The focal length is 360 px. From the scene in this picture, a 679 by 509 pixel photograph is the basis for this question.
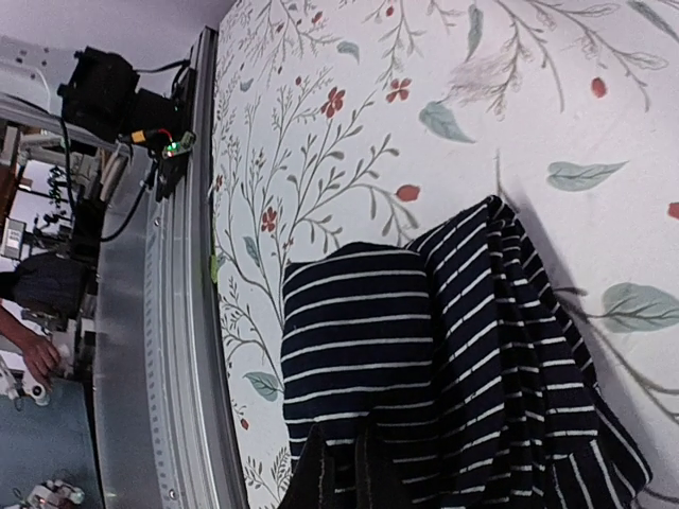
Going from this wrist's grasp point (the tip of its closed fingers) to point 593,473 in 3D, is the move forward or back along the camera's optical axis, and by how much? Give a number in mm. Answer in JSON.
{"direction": "back", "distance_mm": 27}

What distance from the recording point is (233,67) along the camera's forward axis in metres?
0.323

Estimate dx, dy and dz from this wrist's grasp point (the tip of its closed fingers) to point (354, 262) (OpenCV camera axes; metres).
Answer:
(0.002, -0.049, 0.009)

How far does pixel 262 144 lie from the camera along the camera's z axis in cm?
23.6

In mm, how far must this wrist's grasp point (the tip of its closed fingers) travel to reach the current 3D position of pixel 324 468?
24

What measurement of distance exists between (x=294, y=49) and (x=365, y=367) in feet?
0.782

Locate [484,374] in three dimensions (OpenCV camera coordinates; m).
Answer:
(0.037, 0.031, 0.084)

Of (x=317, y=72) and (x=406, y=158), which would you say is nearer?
(x=406, y=158)

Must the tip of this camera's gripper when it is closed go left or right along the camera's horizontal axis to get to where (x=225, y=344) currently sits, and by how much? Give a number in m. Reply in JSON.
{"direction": "left", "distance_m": 0.075}

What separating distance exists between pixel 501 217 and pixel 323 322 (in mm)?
61

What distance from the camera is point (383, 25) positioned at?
0.572 feet

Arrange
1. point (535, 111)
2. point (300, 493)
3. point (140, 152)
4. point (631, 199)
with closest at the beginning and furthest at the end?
point (300, 493), point (631, 199), point (535, 111), point (140, 152)

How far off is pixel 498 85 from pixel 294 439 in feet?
0.462

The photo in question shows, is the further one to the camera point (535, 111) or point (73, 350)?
point (73, 350)

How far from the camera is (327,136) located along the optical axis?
18.7cm

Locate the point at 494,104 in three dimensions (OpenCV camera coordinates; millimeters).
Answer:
(58, -56, 120)

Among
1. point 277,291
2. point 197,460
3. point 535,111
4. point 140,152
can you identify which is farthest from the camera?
point 140,152

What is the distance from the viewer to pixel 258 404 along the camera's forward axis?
18.3cm

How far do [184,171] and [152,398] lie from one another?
0.232 m

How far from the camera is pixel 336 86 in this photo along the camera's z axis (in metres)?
0.191

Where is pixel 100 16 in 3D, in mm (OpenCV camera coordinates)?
(-390, -381, 407)

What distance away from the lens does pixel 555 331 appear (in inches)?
3.30

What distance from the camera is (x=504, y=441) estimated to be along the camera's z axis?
8.0 centimetres

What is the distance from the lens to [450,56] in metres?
0.139

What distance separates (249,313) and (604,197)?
0.603 feet

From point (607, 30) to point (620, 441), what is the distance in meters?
0.135

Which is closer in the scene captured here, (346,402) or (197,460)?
(346,402)
